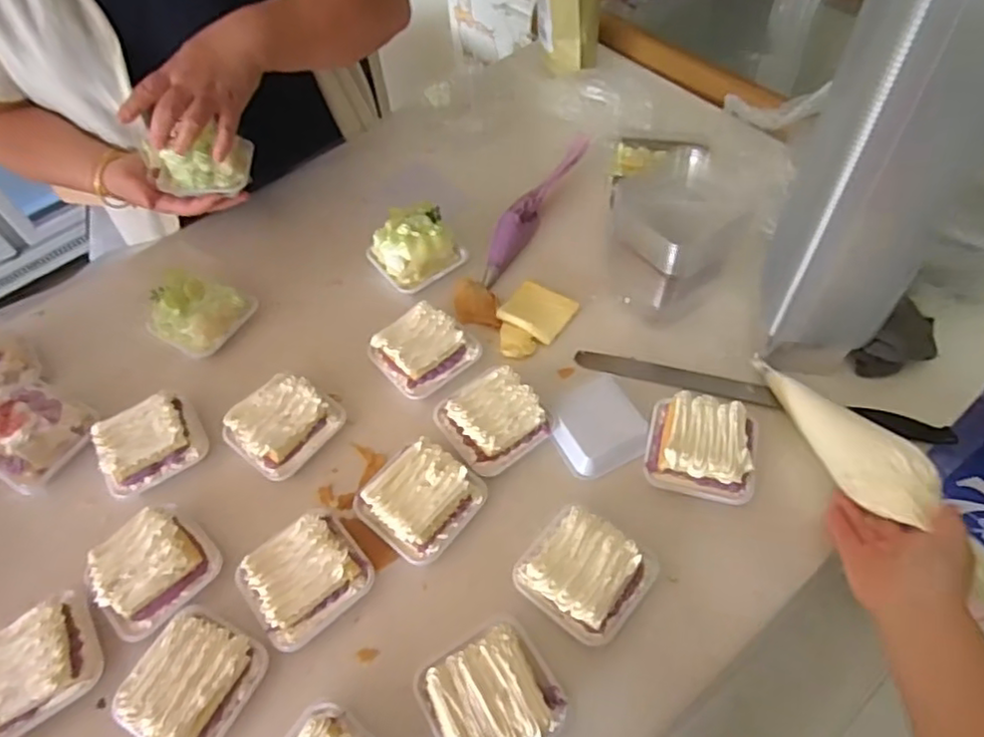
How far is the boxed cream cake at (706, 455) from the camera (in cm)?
59.9
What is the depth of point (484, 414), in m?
0.609
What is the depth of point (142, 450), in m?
0.615
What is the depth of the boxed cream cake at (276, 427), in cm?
64.0
